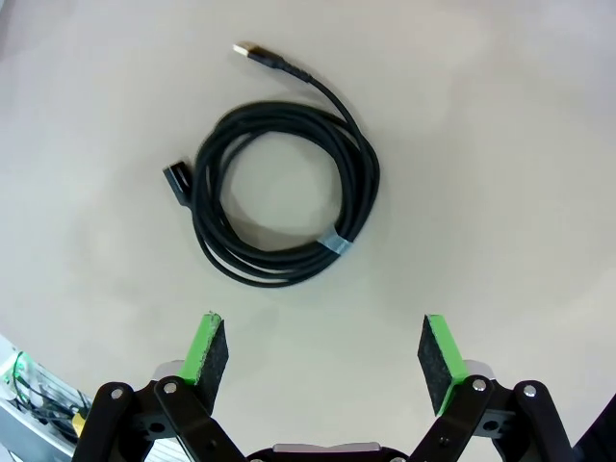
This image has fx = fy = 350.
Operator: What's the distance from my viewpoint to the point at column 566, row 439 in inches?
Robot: 2.5 inches
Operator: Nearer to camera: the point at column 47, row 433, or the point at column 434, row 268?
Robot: the point at column 434, row 268
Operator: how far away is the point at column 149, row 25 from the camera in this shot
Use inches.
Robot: 8.8 inches
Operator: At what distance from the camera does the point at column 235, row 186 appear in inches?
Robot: 9.9 inches
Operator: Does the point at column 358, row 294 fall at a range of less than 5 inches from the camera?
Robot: no
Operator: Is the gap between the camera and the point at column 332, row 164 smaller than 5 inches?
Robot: no
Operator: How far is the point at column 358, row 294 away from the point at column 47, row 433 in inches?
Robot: 34.8 inches
